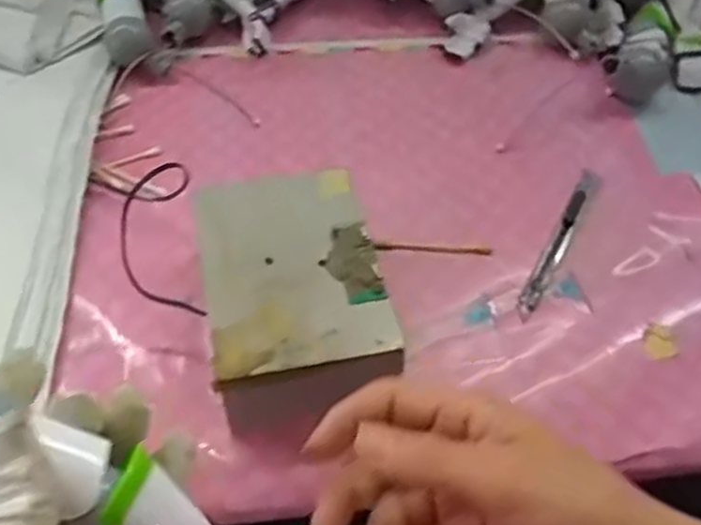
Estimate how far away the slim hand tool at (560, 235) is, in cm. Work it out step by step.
Opposite edges: (594, 173), (520, 317)
Actual span across the view: about 10.0 cm
Span in the image = sqrt((594 - 520)^2 + (317 - 173)^2) = 162 px
Focal length: about 750 px
Distance = focal length * actual span / span in the image = 750 * 10.0 / 162 = 46.3 cm
